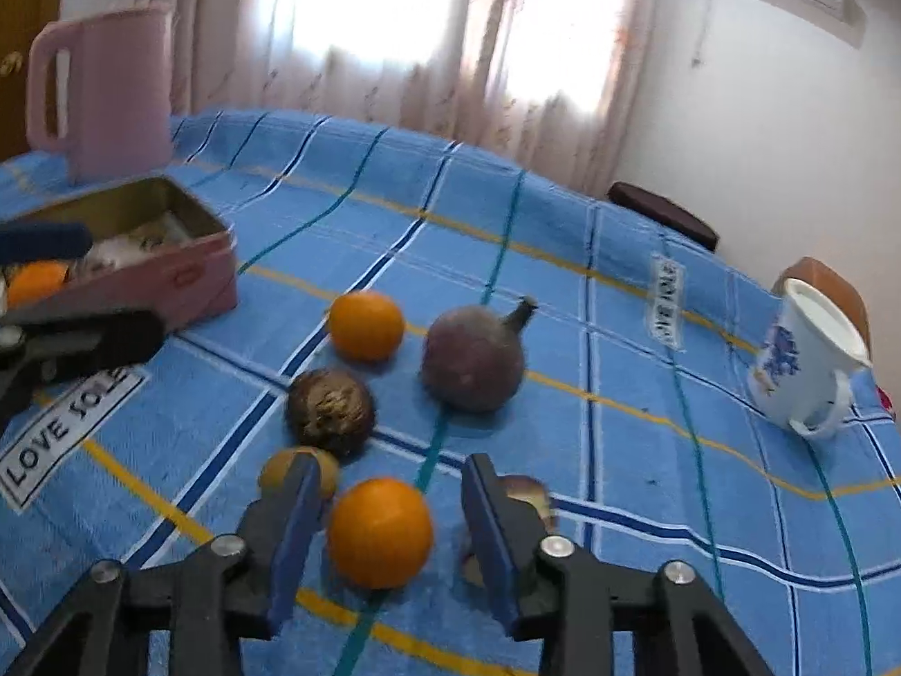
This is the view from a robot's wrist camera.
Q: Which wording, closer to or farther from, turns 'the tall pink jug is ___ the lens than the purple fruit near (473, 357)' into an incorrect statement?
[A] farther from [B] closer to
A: B
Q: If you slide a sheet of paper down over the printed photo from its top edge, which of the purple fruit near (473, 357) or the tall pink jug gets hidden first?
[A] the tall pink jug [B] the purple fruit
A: A
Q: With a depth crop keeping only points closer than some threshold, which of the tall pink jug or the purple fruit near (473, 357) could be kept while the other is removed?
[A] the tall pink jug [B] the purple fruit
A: B
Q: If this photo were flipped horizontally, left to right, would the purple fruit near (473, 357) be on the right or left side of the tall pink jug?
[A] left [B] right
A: A
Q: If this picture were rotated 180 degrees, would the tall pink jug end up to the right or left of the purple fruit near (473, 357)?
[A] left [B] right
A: B
